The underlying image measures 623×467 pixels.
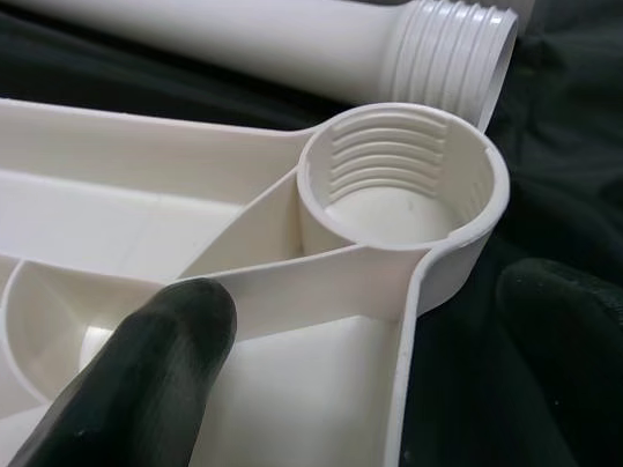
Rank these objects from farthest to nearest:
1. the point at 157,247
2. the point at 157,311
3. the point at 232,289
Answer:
the point at 157,247 → the point at 232,289 → the point at 157,311

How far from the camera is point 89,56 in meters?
0.190

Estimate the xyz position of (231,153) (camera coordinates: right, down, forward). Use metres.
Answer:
(-0.022, -0.023, 0.133)

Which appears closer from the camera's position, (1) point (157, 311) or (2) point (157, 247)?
(1) point (157, 311)

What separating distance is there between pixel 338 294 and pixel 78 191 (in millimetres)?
116

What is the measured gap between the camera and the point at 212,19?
6.58 inches

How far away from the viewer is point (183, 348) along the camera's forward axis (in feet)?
0.251

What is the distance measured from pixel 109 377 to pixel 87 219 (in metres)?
0.134

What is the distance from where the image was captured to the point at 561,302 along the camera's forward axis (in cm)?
7.8

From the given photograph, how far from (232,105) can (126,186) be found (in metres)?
0.045

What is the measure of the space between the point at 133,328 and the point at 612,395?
0.249 ft

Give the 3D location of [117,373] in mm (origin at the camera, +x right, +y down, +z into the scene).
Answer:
(-26, 19, 64)

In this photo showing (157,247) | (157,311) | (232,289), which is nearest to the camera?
(157,311)

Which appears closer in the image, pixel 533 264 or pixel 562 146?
pixel 533 264

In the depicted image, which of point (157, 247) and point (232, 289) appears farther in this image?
point (157, 247)

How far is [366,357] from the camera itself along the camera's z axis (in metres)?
0.127

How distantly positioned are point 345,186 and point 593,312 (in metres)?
0.080

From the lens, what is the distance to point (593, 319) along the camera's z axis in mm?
70

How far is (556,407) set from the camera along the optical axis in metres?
0.079

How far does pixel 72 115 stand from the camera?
15.2 cm

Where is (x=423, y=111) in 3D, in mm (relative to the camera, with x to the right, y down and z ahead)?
(30, -33, 125)

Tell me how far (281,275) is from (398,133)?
51 millimetres

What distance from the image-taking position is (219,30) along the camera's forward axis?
0.167 m
